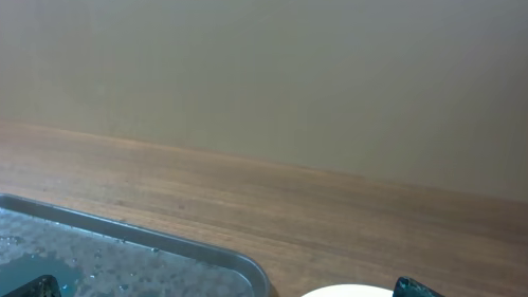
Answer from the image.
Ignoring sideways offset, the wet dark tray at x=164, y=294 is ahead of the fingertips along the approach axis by 0.18 meters.
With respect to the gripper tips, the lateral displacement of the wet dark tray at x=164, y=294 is 0.06 meters left.
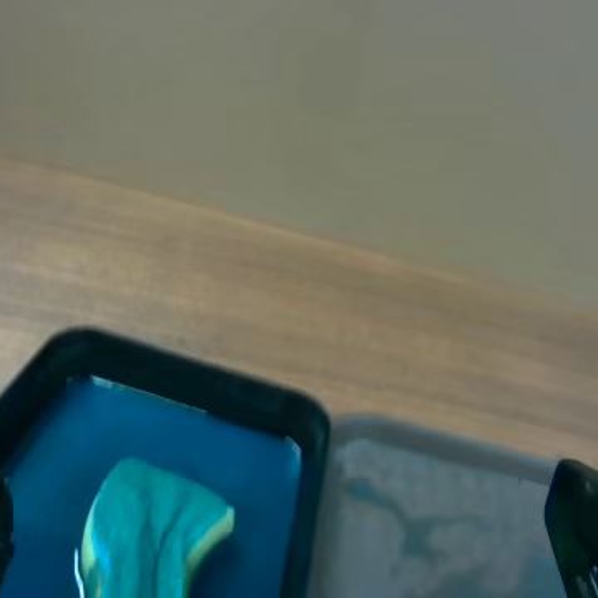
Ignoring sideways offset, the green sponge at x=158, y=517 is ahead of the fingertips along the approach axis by 0.12 meters.
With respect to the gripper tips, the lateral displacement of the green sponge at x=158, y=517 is 0.06 meters left.
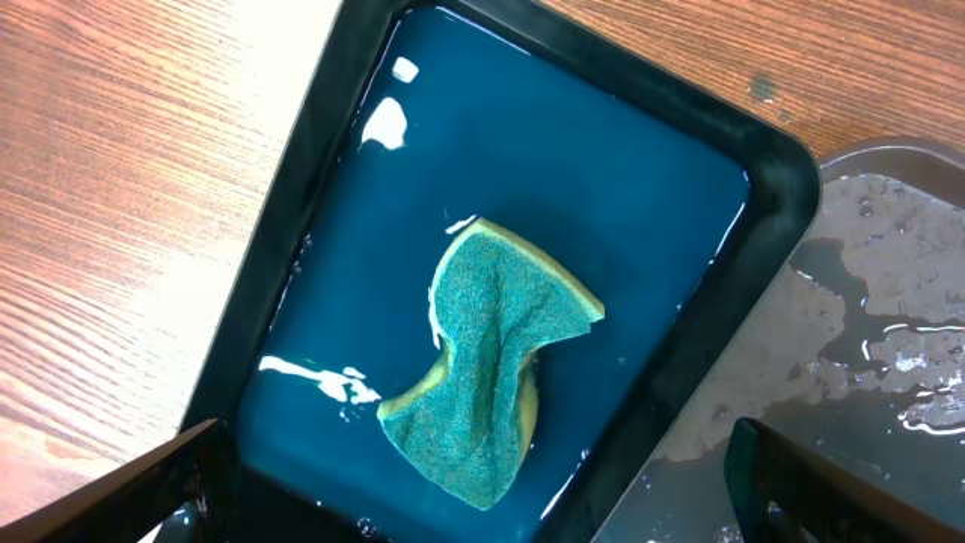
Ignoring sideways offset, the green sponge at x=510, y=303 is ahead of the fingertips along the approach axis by 0.10 meters.
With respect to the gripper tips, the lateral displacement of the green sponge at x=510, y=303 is 0.01 meters right.
